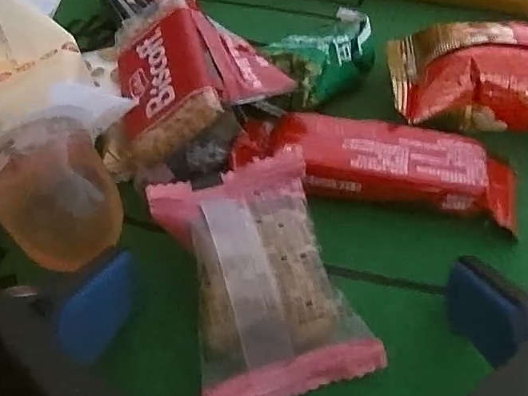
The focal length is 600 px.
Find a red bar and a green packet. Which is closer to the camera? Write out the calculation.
Red bar: at (387, 160), depth ≈ 18.3 cm
Green packet: at (331, 56), depth ≈ 21.8 cm
Comparison: 18.3 < 21.8
Closer to the camera: red bar
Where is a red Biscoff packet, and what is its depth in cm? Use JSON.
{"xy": [167, 80], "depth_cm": 18.6}
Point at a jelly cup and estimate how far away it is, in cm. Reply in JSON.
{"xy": [51, 200], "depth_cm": 14.5}
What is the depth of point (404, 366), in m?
0.144
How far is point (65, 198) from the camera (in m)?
0.146
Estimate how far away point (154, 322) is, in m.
0.152
